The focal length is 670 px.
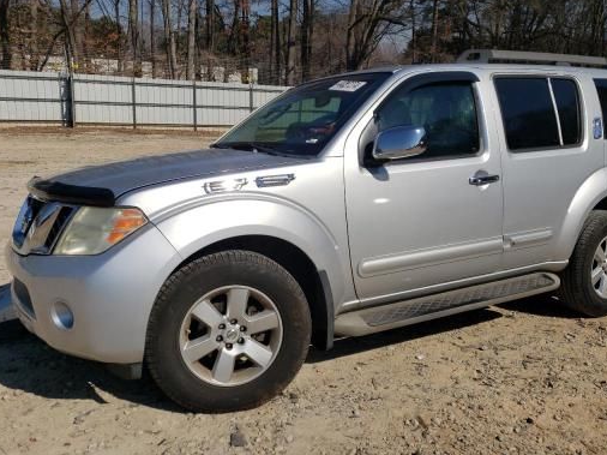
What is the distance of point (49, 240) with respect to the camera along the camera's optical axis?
132 inches

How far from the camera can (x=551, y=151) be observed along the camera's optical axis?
4.57 m

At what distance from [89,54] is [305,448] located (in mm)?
38829

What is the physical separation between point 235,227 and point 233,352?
63 cm

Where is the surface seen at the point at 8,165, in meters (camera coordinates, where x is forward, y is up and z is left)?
(14.95, 1.36, 6.43)

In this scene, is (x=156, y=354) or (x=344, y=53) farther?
(x=344, y=53)

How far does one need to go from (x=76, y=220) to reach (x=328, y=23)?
4354cm

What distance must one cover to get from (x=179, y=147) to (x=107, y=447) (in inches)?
749

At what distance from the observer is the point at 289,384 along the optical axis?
12.4 ft

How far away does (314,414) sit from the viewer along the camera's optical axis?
3.46 meters

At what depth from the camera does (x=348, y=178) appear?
3727 mm

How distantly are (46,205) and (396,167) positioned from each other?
193 cm

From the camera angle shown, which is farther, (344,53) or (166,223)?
(344,53)

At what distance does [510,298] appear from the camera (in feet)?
14.4

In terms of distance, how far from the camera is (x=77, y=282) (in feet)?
10.2

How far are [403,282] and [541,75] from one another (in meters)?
1.93

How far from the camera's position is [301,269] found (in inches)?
146

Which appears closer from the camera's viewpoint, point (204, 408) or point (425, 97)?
point (204, 408)

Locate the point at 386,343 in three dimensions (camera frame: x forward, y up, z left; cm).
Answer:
(447, -79, -56)

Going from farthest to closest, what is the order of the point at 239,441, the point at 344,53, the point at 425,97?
the point at 344,53 > the point at 425,97 > the point at 239,441

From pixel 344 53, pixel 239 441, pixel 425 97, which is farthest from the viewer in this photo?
pixel 344 53

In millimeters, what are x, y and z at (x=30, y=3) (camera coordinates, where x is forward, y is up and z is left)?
(37029, 12081, 14685)

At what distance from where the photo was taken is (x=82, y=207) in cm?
329
